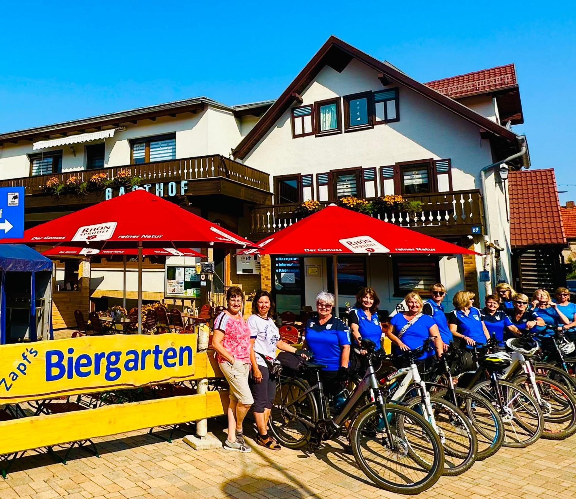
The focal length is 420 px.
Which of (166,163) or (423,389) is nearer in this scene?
(423,389)

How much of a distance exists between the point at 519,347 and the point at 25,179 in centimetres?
2016

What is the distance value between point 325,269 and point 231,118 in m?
8.55

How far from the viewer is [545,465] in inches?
168

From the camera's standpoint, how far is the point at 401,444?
13.0 ft

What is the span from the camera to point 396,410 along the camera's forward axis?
393 cm

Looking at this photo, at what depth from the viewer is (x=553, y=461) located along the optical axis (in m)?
4.37

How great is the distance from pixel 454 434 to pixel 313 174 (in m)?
14.0

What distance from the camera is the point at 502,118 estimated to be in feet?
59.5

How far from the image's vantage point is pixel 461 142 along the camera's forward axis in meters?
14.7

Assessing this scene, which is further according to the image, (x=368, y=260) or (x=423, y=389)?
(x=368, y=260)

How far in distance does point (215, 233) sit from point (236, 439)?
263cm

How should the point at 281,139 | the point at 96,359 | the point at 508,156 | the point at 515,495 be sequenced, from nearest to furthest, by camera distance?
the point at 515,495, the point at 96,359, the point at 508,156, the point at 281,139

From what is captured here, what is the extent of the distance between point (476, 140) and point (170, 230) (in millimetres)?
12627

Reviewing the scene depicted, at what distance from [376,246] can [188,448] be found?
3.67 meters

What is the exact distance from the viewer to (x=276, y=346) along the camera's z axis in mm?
5023

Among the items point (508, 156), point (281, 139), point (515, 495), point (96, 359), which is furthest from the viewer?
point (281, 139)

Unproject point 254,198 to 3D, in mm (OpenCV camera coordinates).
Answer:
(-1316, -2016, 16641)

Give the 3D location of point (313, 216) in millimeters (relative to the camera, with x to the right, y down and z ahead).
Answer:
(443, -572, 7391)

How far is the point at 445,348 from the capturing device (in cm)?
525

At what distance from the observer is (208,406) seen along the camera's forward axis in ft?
16.1

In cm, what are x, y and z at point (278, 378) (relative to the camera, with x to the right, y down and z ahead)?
(-11, 152, 496)
